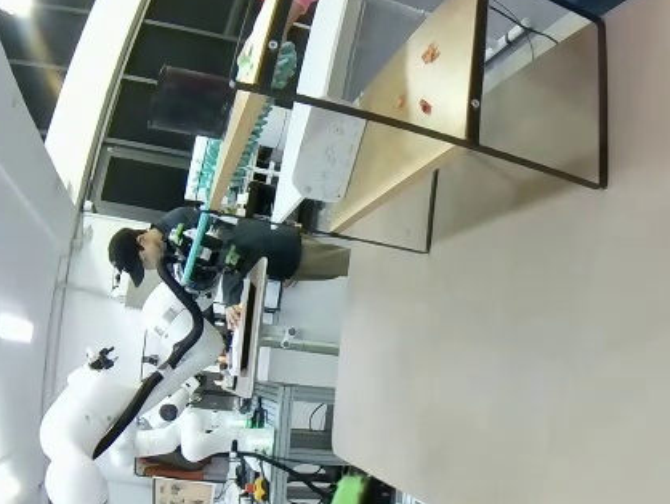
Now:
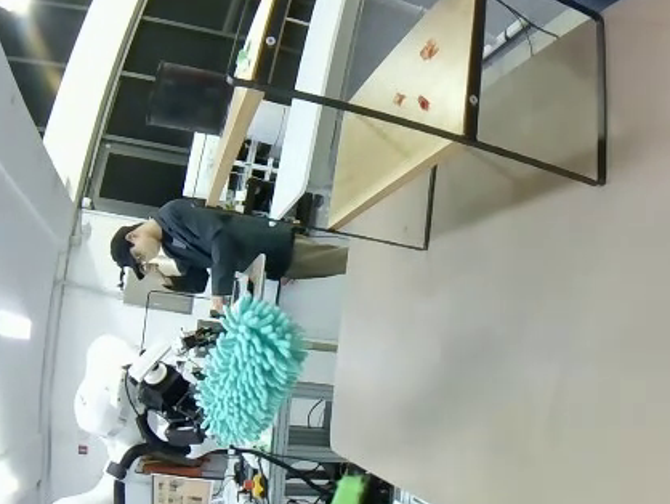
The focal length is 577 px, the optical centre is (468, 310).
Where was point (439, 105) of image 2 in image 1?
[442, 108]
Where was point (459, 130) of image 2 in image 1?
[461, 134]
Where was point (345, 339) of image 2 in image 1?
[346, 342]
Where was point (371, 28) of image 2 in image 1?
[372, 31]
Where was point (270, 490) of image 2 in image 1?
[271, 493]
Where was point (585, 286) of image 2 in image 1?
[586, 289]
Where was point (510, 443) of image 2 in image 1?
[511, 446]
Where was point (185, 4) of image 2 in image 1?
[186, 7]
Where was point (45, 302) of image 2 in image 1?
[47, 305]
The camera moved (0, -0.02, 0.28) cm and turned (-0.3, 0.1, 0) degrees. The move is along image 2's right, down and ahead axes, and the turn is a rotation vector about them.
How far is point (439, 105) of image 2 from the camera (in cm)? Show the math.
Same point in image 1: (442, 108)
Lens distortion: too large to triangulate
Estimated depth ≈ 52.6 cm
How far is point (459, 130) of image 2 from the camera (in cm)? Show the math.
Same point in image 1: (461, 134)
Lens distortion: small
With the camera's turn undone = (461, 134) rotated by (0.3, -0.1, 0) degrees = (460, 131)
Shift in x = 460 - 459 = 1 px, too small to triangulate
Estimated depth ≈ 48.7 cm
